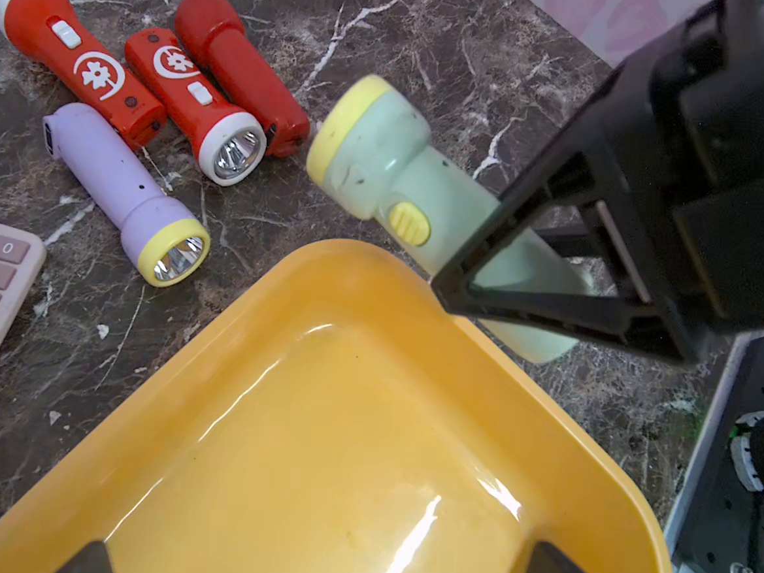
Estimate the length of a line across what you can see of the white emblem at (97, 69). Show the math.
Real size ≈ 3.2 cm
Opposite edges: (82, 54), (118, 90)
Size in the image = √((118 − 82)² + (90 − 54)²) = 51 px
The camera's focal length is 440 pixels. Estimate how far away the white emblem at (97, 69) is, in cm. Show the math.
Distance = focal length × real size / size in the image = 440 × 3.2 / 51 = 27.6 cm
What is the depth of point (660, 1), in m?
0.440
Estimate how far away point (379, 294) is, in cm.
26.5
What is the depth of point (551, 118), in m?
0.403
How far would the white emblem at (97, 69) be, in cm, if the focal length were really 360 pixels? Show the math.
Distance = focal length × real size / size in the image = 360 × 3.2 / 51 = 22.6 cm
